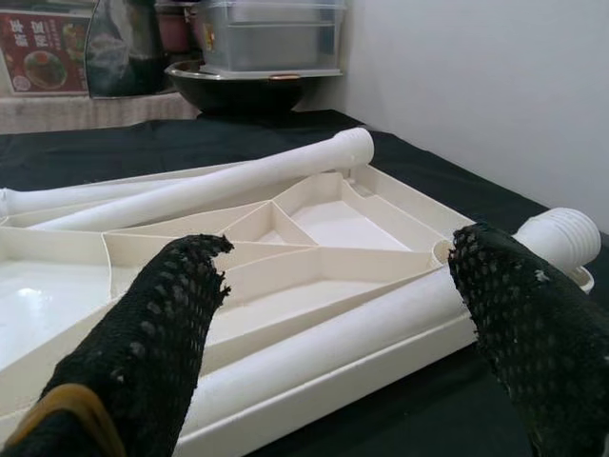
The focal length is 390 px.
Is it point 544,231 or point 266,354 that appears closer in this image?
point 266,354

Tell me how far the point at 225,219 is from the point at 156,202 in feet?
0.21

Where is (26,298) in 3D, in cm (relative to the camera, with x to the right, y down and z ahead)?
(-19.9, 4.9, 27.3)

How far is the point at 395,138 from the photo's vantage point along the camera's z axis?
671 millimetres

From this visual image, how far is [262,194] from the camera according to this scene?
398 millimetres

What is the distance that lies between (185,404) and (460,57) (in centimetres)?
61.2

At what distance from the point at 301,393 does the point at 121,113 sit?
3.249 feet

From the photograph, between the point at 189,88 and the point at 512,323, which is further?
the point at 189,88

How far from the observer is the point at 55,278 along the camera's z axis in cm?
29.6

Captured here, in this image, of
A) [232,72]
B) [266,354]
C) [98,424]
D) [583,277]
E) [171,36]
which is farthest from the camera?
[171,36]

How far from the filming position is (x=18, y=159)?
1.863 feet

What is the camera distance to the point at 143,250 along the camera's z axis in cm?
31.0

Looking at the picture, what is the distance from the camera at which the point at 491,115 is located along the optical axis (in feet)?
1.73

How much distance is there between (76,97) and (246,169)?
79.4 centimetres

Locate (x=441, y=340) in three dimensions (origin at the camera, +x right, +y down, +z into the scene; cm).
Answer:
(8.1, 6.5, 22.6)

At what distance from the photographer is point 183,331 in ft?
0.24

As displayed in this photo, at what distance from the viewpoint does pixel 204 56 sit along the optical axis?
871 mm
